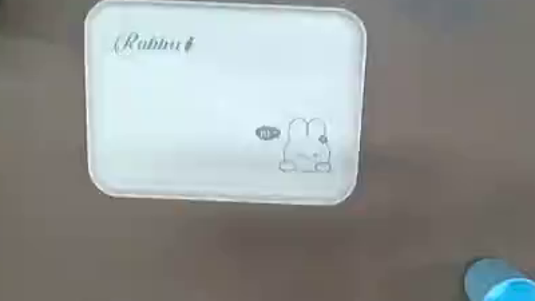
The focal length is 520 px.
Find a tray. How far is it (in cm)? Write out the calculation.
Location: (226, 98)
Opposite edges: (85, 96), (362, 108)
Span in the image = sqrt((362 - 85)^2 + (108 - 96)^2) = 277 px
Actual span: about 31.3 cm
Distance from the camera = focal length * actual span / span in the image = 520 * 31.3 / 277 = 58.8 cm
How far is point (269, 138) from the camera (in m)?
0.594
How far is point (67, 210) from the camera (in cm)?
61.1
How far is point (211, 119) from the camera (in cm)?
58.9
